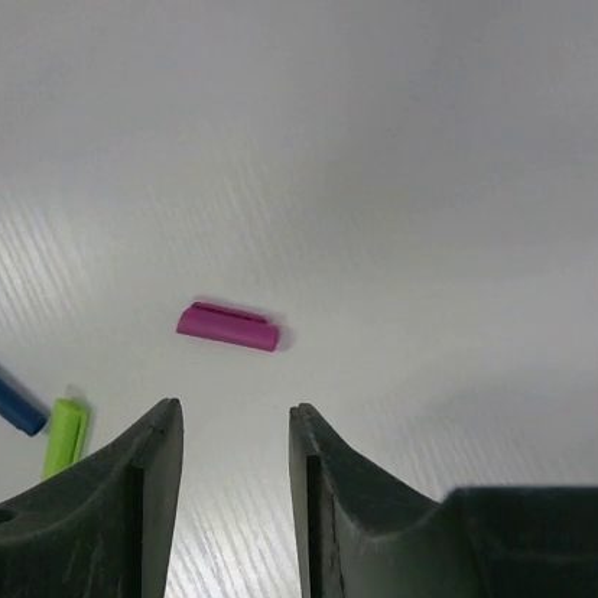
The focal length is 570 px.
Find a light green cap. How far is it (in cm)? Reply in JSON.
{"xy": [68, 418], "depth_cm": 25.1}
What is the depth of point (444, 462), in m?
0.233
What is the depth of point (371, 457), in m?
0.238
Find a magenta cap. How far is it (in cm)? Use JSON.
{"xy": [207, 321], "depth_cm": 23.5}
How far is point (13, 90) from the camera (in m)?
0.245
